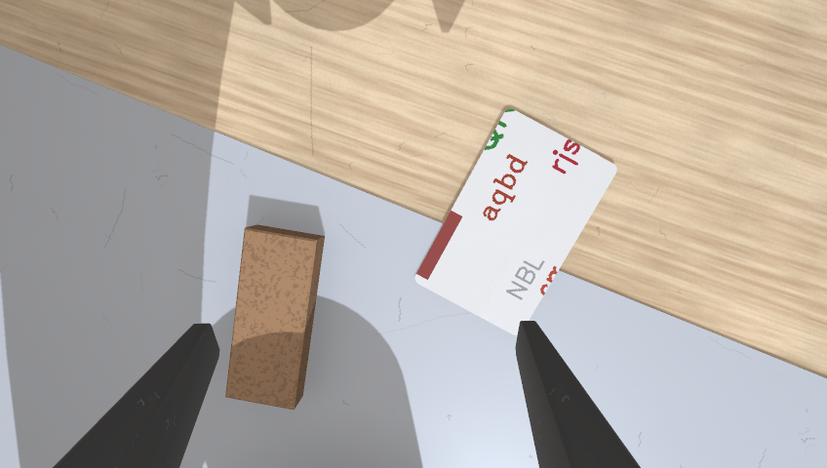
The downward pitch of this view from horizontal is 82°.
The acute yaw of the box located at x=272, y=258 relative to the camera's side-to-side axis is 81°.
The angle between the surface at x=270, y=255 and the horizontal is 0°.
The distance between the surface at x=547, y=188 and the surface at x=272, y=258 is 121 mm.
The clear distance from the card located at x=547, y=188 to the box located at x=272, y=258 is 43 mm.
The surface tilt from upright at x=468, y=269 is 90°.
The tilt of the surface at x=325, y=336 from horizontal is 0°.
